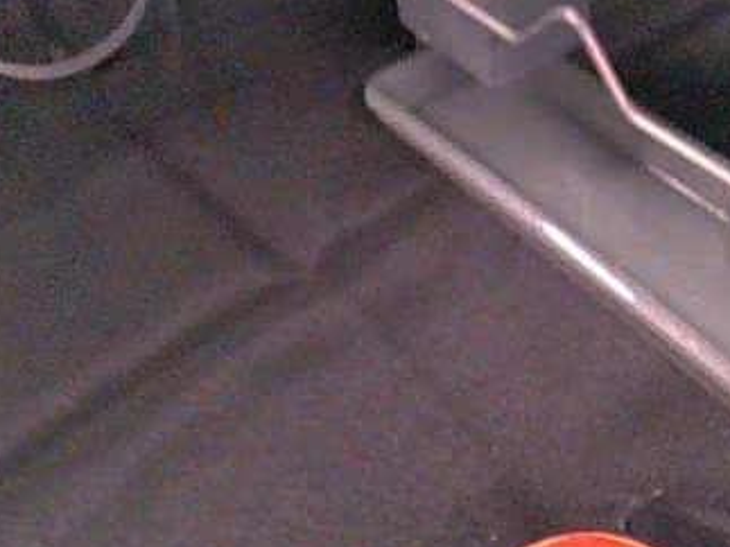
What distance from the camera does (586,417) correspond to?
0.258 metres

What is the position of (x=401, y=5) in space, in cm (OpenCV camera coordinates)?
(1.3, -9.2, 31.9)

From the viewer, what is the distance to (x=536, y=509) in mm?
245

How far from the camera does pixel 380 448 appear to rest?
26.7 cm

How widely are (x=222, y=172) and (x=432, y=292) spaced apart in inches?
4.16

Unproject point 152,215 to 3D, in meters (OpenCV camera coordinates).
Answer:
(-0.079, -0.021, 0.347)

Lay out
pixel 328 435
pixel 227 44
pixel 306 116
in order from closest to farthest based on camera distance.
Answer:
pixel 328 435 → pixel 306 116 → pixel 227 44

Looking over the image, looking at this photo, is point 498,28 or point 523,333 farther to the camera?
point 523,333

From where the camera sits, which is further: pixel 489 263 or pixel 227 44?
pixel 227 44

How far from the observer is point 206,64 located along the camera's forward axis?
15.76 inches

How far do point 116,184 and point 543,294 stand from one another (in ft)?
0.578

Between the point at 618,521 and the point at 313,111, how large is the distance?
209 mm

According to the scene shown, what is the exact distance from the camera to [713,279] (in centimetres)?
27.2

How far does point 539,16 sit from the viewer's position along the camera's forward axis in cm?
28.2

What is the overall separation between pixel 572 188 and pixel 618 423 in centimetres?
9.1

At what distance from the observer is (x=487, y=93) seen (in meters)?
0.350

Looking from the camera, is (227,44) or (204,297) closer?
(204,297)

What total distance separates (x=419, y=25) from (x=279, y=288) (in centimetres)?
10.4

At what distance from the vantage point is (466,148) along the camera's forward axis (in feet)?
1.091

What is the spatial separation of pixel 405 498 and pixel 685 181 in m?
0.144

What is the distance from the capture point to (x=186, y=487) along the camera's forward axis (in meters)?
0.273

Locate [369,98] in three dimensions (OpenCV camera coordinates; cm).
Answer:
(0.3, -6.6, 34.9)

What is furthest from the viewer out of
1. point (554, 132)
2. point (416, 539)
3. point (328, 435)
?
point (554, 132)
